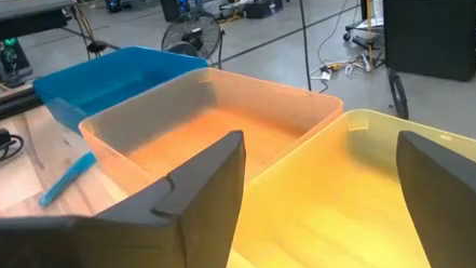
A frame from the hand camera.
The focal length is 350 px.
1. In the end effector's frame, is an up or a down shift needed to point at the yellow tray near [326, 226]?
down
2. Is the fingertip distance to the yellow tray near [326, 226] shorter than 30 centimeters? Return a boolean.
true
